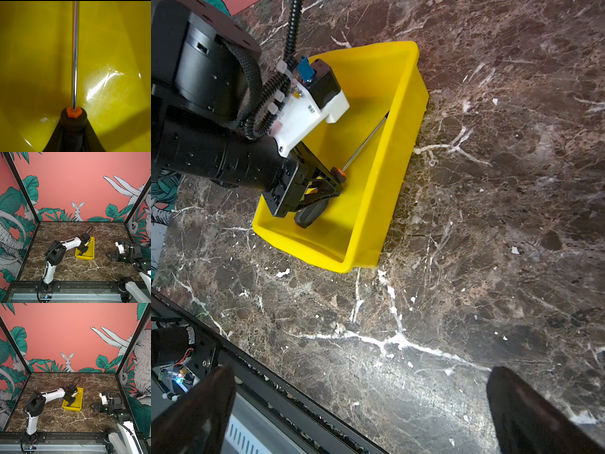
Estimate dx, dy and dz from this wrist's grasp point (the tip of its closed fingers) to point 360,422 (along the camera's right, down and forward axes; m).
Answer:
(-0.013, 0.163, 0.202)

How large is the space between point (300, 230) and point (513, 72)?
32.9 centimetres

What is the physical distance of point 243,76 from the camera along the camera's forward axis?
0.618 ft

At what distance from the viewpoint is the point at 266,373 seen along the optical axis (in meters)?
0.376

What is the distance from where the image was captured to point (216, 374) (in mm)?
81

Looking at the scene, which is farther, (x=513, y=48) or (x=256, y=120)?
(x=513, y=48)

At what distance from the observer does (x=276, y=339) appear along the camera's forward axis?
14.94 inches

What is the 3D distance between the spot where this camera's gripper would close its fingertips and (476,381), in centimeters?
20.8

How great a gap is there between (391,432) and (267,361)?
0.213 metres

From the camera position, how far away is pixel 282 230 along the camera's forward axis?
373mm

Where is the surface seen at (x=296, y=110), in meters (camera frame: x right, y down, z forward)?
(-0.083, -0.109, 0.253)

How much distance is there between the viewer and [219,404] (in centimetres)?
8.0

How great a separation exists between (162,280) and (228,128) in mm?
598

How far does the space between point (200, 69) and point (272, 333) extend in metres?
0.341

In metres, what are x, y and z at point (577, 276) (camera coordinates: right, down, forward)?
(0.171, 0.040, 0.234)

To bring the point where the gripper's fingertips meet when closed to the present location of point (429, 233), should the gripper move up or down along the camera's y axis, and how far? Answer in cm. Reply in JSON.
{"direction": "up", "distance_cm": 4.5}

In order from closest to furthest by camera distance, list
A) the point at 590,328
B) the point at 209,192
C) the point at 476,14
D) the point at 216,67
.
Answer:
1. the point at 216,67
2. the point at 590,328
3. the point at 476,14
4. the point at 209,192

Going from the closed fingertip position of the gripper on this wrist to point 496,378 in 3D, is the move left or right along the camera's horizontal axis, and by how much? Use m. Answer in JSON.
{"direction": "right", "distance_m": 0.049}

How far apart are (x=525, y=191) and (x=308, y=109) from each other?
229mm

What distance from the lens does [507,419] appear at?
0.265 ft

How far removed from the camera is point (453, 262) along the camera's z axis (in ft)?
0.929

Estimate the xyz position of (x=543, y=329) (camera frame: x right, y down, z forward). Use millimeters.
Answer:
(146, 86, 237)

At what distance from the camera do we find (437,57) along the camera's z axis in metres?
0.344

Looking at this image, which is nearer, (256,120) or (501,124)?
(256,120)

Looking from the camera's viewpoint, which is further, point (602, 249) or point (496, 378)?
point (602, 249)

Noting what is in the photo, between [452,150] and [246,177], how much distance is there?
0.753 feet

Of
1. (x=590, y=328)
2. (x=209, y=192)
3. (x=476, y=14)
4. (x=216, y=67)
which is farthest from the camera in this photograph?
(x=209, y=192)
